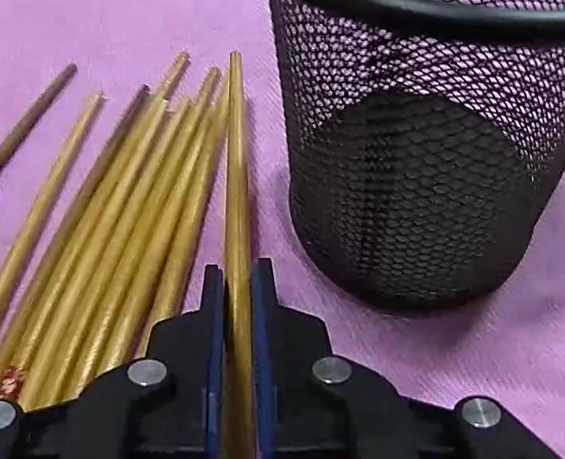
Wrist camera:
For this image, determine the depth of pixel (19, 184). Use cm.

Close to 16.6 cm.

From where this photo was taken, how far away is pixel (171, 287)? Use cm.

Roughly 13.4 cm.

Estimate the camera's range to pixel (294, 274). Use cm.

I'd estimate 14.2 cm.

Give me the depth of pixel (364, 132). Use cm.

Approximately 8.3 cm.

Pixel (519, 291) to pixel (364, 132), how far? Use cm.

Roughly 8.1 cm in a straight line.

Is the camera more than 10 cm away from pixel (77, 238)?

Yes

